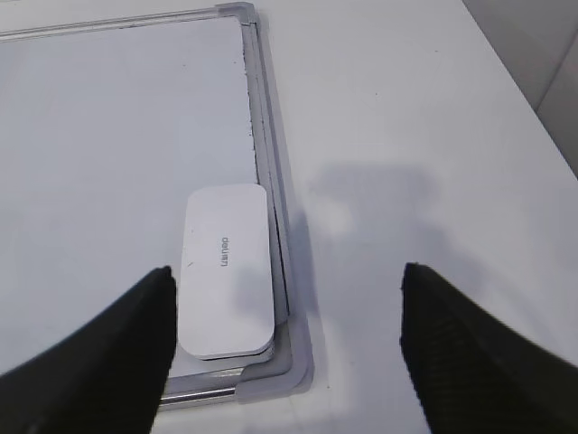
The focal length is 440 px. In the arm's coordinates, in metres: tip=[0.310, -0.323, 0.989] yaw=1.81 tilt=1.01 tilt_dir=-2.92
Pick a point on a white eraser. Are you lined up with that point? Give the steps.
White eraser: at (225, 268)
Spot straight below the gripper: (272, 407)
Error right in the image ≈ -0.032 m
Error up in the image ≈ 0.081 m
Image right, in the arm's axes = (cos(yaw), sin(yaw)) = (cos(1.81), sin(1.81)) = (-0.237, 0.972)
Image up, in the arm's axes = (-sin(yaw), cos(yaw)) = (-0.972, -0.237)
Move = error right × image right + error up × image up = -0.032 × (-0.237, 0.972) + 0.081 × (-0.972, -0.237) = (-0.071, -0.050) m
Goal = tip + move = (0.310, -0.323) + (-0.071, -0.050) = (0.239, -0.373) m
Distance to move = √((-0.071)² + (-0.050)²) = 0.087 m
Lined up (within 0.02 m)? 0.087 ≥ 0.02, so no
